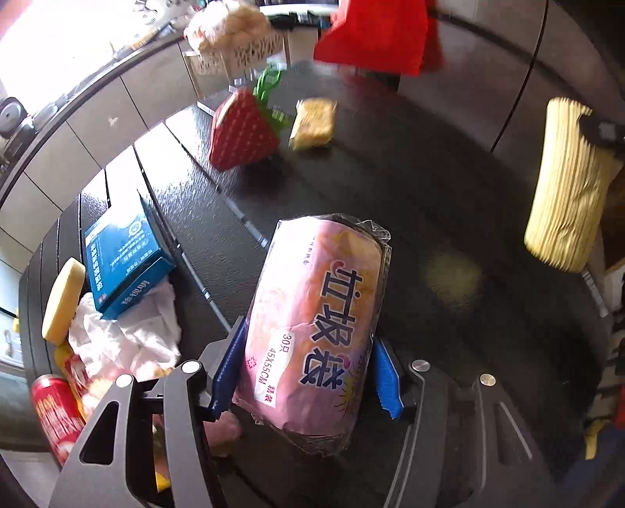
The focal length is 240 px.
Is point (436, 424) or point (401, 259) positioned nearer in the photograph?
point (436, 424)

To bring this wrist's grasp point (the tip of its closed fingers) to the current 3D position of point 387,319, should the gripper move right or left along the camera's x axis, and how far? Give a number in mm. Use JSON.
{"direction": "right", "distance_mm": 51}

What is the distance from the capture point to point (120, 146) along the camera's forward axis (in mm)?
1013

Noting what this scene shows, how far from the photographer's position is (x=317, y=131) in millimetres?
207

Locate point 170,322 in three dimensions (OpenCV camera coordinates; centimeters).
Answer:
(-9.8, 4.3, 14.9)

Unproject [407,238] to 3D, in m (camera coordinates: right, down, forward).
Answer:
(0.075, -0.018, 0.166)

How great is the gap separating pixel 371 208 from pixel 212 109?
270mm

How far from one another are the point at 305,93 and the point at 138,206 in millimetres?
255

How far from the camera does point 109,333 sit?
13.5 cm

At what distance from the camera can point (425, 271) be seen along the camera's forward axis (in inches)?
6.10

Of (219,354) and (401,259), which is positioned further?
(401,259)

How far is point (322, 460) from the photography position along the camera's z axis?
0.354 feet

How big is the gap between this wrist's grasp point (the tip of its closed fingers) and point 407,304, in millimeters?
68

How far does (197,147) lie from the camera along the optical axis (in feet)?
0.756

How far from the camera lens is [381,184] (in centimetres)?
18.9

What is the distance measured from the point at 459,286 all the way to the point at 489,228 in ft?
0.238

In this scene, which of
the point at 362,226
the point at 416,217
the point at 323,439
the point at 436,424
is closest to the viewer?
the point at 436,424

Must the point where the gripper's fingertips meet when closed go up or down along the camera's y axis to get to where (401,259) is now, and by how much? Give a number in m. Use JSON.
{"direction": "up", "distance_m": 0.037}

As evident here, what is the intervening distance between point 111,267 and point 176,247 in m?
0.059

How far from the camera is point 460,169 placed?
0.197 meters

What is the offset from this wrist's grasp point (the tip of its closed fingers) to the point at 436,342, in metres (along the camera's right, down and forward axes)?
(0.084, 0.017, 0.003)

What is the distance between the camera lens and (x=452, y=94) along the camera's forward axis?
1.741ft

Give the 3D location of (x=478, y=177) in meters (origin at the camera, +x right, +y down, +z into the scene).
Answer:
(0.180, -0.090, 0.193)

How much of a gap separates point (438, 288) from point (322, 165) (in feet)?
0.461

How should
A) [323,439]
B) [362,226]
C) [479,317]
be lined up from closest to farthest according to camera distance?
1. [323,439]
2. [362,226]
3. [479,317]

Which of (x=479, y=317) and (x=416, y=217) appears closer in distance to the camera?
(x=479, y=317)

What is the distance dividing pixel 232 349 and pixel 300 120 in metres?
0.220
